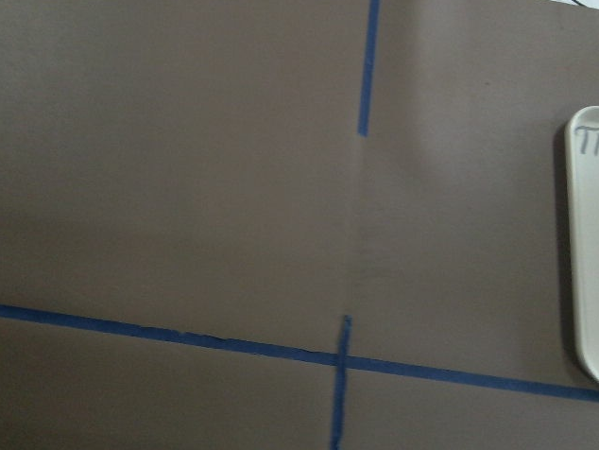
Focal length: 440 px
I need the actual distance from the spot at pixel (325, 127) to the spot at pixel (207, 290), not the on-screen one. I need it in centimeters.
18.7 cm.

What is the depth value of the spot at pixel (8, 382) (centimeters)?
35.1 cm.

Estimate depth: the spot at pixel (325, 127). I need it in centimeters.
41.8 cm.

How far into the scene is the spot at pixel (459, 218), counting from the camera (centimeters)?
40.5 cm.

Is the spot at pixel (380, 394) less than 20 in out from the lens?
Yes.

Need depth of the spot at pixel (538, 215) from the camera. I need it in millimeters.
411 mm.

